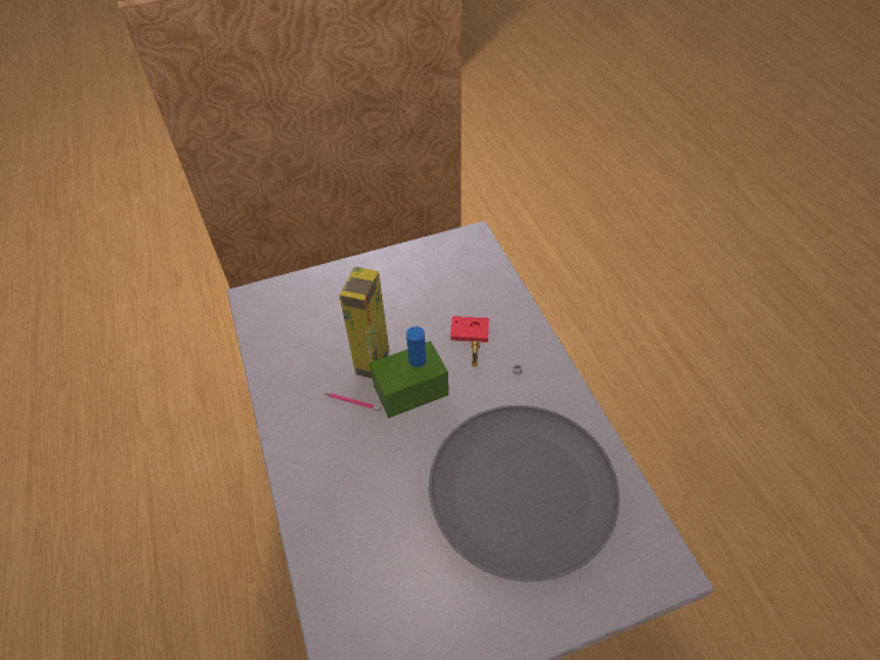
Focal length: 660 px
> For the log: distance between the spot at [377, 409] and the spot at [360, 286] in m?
0.216 metres
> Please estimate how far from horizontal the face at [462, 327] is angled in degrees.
1°
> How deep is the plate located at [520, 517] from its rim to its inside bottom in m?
0.020 metres
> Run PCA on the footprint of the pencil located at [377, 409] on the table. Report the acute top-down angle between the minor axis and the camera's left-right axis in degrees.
70°
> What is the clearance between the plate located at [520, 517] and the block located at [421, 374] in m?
0.067 metres
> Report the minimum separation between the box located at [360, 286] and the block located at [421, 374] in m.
0.009 metres
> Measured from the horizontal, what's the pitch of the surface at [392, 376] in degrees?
0°
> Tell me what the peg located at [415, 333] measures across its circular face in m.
0.029 metres
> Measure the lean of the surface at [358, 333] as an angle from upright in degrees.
0°
